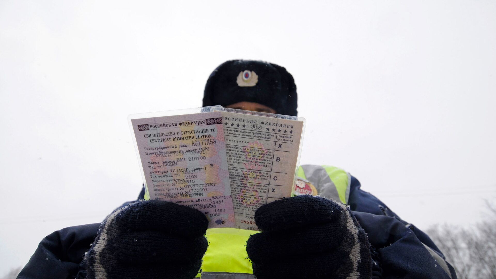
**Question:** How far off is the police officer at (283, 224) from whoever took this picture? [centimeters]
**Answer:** 34.2 centimeters.

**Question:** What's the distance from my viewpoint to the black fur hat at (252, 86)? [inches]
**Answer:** 24.9 inches.

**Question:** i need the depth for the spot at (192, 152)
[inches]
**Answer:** 14.0 inches.

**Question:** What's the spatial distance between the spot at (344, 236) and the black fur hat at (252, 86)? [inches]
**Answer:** 15.3 inches.

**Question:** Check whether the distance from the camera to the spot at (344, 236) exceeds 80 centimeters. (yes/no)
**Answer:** No.

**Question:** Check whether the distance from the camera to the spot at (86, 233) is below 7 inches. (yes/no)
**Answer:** No.

